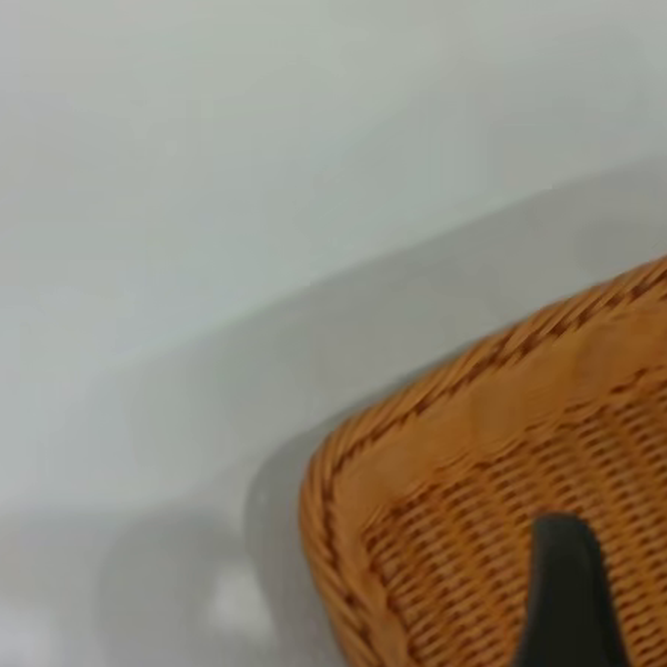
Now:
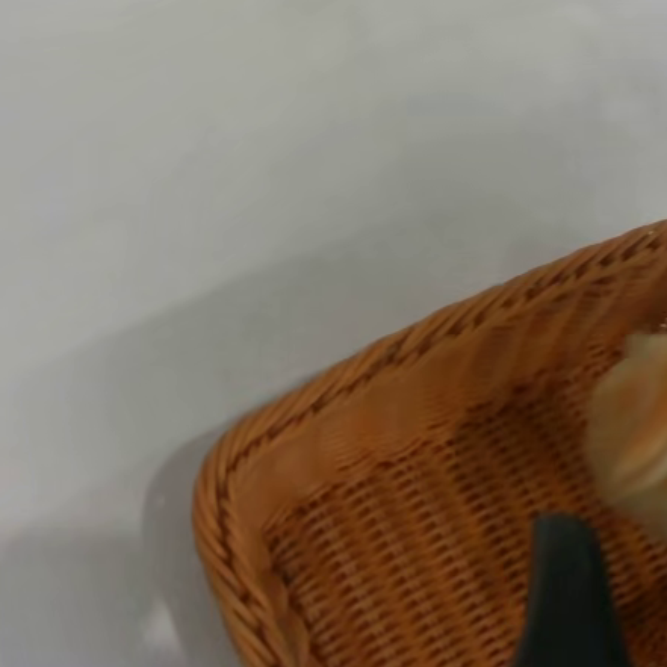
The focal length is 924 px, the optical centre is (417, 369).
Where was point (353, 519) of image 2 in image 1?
[450, 520]
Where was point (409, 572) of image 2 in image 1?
[506, 575]
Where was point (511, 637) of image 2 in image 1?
hidden
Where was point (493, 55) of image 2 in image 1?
[591, 45]
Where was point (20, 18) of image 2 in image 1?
[123, 21]
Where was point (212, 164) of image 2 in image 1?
[309, 162]
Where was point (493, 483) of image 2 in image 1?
[591, 486]
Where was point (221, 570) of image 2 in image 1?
[327, 572]
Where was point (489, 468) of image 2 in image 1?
[587, 469]
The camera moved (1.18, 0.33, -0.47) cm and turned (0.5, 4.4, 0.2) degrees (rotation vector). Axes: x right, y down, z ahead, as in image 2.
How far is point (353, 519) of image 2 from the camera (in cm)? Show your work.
In image 1: (450, 520)
Lens distortion: small
With the camera's turn undone = (450, 520) rotated by (-0.5, -4.4, -0.2) degrees = (380, 528)
Shift in x = 380 - 353 = 27 px
Pixels from centre = 380 - 417 = -37 px
Depth = (focal length * move right - pixels from centre * move ahead) / shift = (924 * 1.18 - (-37) * (-0.47)) / 27 = (1090.32 - 17.39) / 27 = 1072.93 / 27 = 39.7 cm
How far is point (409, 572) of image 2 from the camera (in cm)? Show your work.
In image 1: (506, 575)
Lens distortion: small
With the camera's turn undone = (506, 575) rotated by (-0.5, -4.4, -0.2) degrees = (436, 582)
Shift in x = 436 - 409 = 27 px
Pixels from centre = 436 - 417 = 19 px
Depth = (focal length * move right - pixels from centre * move ahead) / shift = (924 * 1.18 - 19 * (-0.47)) / 27 = (1090.32 - (-8.93)) / 27 = 1099.25 / 27 = 40.7 cm
